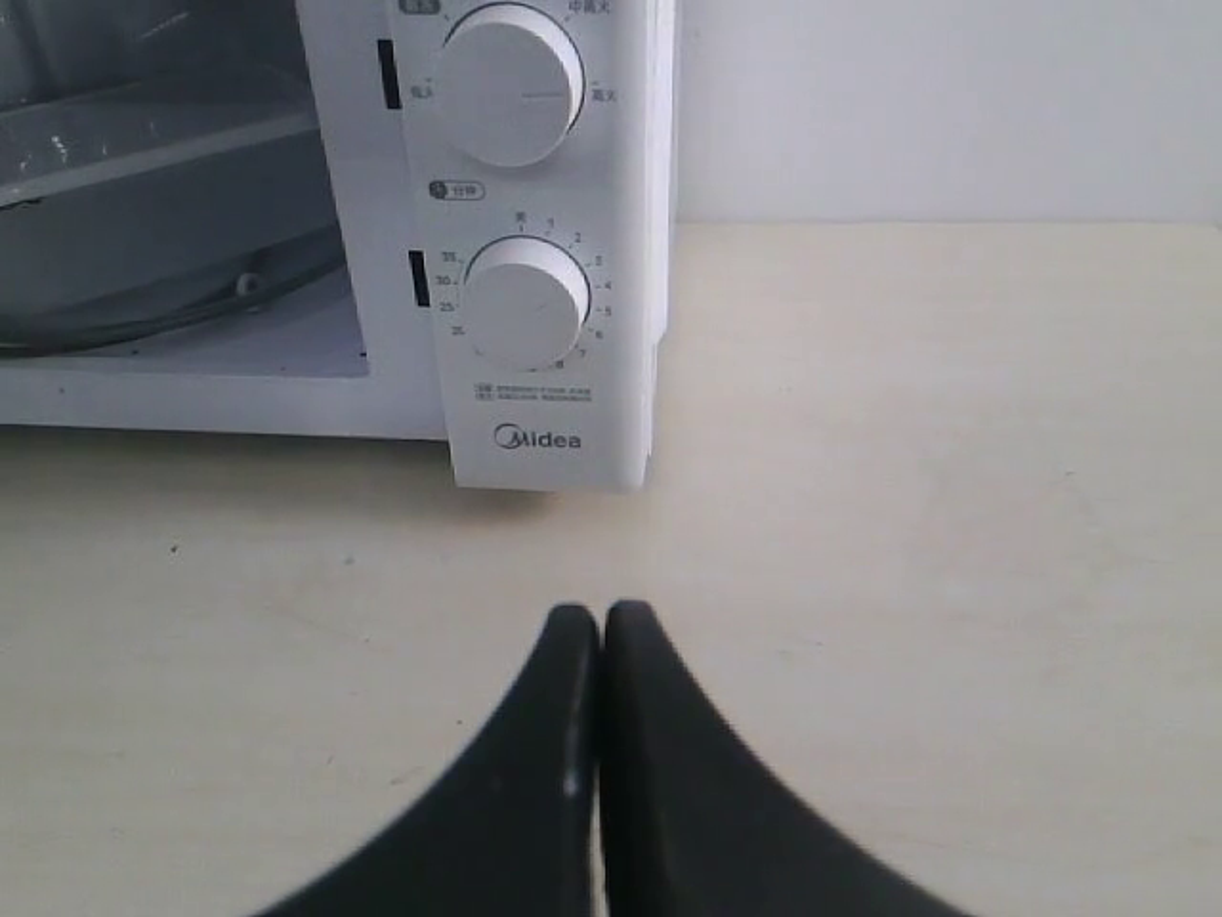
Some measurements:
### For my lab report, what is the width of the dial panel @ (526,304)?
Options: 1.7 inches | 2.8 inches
1.7 inches

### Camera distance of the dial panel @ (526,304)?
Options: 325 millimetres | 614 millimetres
325 millimetres

